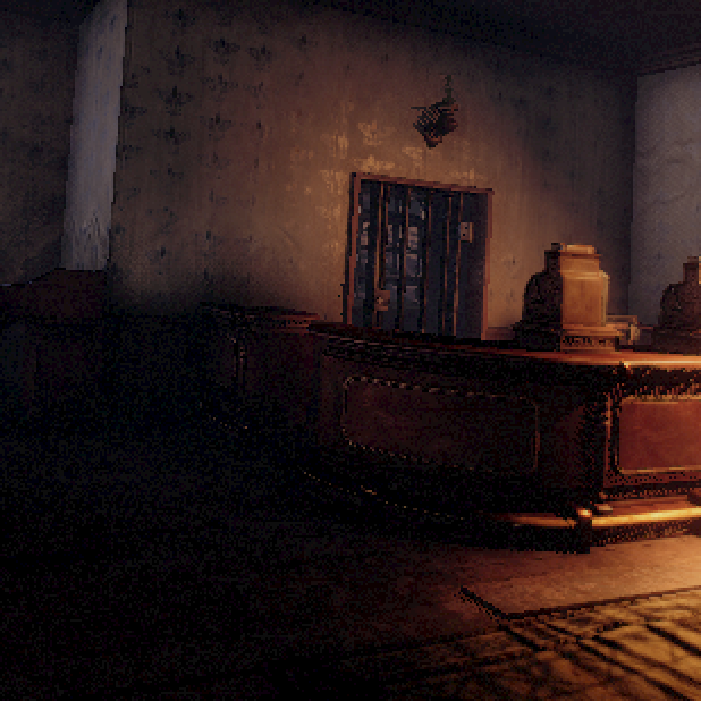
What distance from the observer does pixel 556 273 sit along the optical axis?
14.5 feet

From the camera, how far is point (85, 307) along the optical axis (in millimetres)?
5227

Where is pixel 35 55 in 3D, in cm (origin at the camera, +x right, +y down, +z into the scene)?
(-324, -302, 668)

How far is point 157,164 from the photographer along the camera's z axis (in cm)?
564

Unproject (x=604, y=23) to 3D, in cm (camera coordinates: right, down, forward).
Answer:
(249, -327, 731)

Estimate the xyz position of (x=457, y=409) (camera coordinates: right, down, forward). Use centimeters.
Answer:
(53, 28, 420)

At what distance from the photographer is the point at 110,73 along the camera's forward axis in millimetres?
5700

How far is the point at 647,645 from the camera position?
10.6 feet

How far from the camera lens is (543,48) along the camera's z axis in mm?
7629

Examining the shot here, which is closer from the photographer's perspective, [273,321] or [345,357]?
[345,357]

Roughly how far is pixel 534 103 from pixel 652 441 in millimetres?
4443

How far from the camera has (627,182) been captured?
8.66 metres

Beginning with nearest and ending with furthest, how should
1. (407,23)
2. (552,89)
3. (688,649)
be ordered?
(688,649)
(407,23)
(552,89)

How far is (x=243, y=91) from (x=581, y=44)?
4.04 m

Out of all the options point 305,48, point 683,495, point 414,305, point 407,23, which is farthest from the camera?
point 414,305

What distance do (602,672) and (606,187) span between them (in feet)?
21.5

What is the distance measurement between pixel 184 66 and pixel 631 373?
3946 mm

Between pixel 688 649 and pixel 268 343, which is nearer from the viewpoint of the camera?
pixel 688 649

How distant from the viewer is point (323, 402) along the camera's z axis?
4.61 metres

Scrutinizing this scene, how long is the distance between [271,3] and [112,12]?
1.41 m

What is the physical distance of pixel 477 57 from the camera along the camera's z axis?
24.0ft

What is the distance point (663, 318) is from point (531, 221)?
2.93 meters

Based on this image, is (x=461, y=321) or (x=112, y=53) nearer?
(x=112, y=53)
